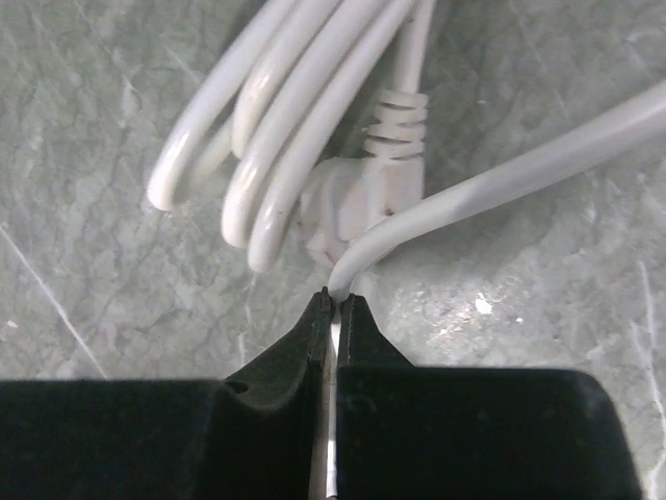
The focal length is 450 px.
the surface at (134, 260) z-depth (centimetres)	19.4
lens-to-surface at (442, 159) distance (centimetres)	14.4
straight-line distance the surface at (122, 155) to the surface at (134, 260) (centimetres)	4.4
